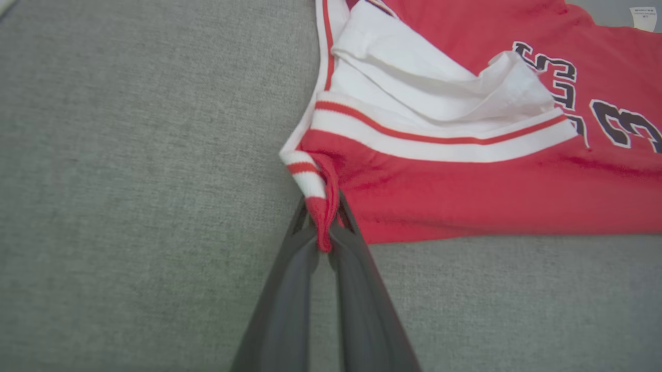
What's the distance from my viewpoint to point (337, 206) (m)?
0.090 m.
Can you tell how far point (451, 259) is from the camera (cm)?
It's roughly 12.4 cm from the lens.
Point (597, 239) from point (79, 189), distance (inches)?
I get 10.7 in.
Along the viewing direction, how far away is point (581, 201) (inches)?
About 5.7 in from the camera.
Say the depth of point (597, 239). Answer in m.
That's 0.145 m.
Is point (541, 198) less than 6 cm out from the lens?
No.
